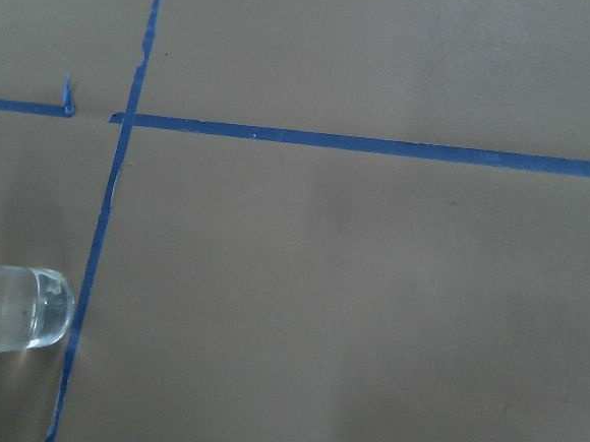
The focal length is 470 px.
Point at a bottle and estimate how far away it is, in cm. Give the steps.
Pixel: (33, 299)
Opposite edges: (34, 268), (34, 346)
Apparent size = 346 - 268 = 78 px
Physical size ≈ 5.7 cm
Depth = focal length · physical size / apparent size = 470 · 5.7 / 78 = 34.3 cm
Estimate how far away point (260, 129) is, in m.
0.352
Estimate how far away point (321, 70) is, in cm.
34.8
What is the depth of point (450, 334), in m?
0.294
